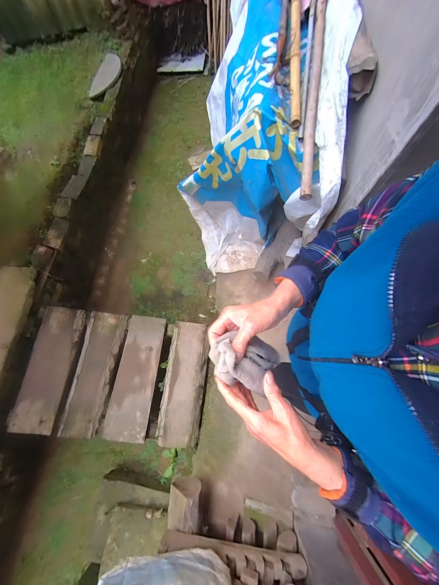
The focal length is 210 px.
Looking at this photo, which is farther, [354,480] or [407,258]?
[354,480]

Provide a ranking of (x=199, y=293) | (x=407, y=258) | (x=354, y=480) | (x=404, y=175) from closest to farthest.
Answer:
(x=407, y=258) → (x=354, y=480) → (x=404, y=175) → (x=199, y=293)

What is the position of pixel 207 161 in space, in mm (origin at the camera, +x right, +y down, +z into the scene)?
(-62, -656, 1042)

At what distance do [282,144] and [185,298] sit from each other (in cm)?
119.4

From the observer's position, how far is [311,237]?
0.953 meters

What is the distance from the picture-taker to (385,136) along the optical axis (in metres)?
0.581

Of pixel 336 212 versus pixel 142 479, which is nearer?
pixel 336 212

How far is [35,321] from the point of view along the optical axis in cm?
138.6

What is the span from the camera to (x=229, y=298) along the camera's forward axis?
1437 mm

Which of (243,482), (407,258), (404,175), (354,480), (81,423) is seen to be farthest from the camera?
(81,423)

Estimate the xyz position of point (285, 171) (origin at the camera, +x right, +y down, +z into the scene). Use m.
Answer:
(0.274, -0.502, 0.864)

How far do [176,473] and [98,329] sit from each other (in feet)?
3.326

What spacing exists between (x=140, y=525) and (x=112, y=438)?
479 millimetres

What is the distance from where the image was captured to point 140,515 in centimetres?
117.7

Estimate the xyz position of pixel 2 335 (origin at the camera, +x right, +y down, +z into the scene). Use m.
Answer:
(-1.362, 0.270, 1.308)

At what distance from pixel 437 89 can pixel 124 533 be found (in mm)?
2122

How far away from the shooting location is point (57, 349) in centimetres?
130.4

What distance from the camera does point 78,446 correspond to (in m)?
1.503

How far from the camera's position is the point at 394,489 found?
219mm

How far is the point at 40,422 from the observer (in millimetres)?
1218

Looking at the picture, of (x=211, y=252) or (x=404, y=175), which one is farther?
(x=211, y=252)

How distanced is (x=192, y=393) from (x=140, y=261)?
122.2 cm

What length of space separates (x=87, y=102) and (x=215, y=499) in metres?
3.212
